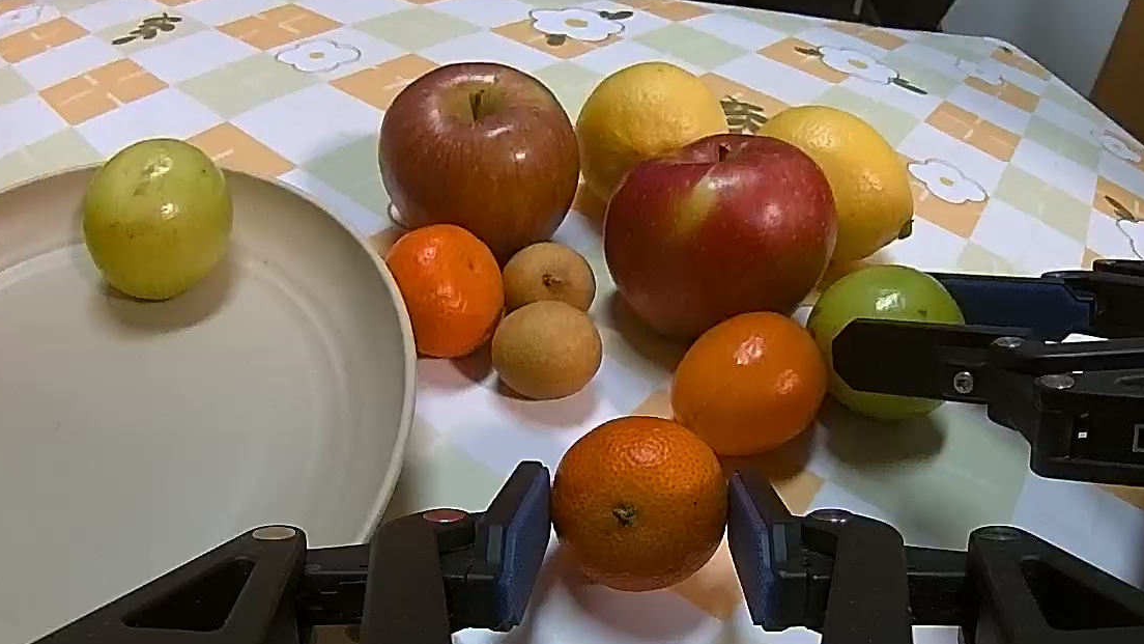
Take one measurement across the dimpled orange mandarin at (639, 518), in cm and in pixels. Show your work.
Actual span ≈ 3.5 cm
Opposite edges: (637, 591), (642, 416)
Span in the image = √((642 - 637)² + (591 - 416)²) = 175 px
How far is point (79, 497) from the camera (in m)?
0.151
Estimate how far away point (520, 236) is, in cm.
23.0
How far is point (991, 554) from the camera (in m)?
0.088
